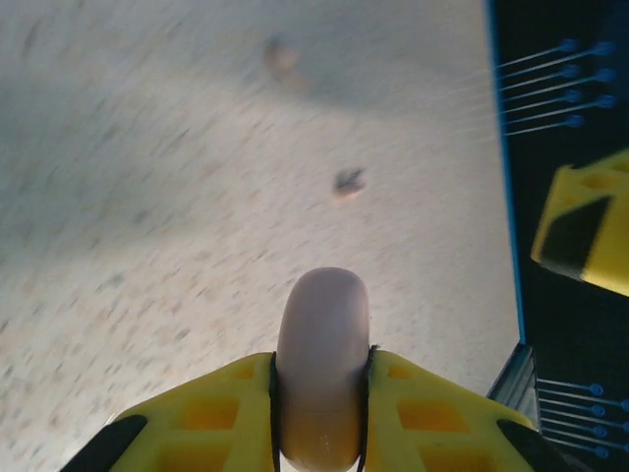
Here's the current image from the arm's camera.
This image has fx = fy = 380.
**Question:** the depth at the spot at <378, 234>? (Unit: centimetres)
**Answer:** 29.9 cm

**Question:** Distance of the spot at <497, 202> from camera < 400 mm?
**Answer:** no

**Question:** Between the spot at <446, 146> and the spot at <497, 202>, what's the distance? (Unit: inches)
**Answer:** 7.5 in

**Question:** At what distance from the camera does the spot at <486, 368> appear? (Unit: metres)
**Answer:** 0.479 m

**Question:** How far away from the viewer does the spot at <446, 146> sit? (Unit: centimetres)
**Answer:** 41.3 cm

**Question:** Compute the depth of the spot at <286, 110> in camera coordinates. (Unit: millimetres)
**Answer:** 228 mm

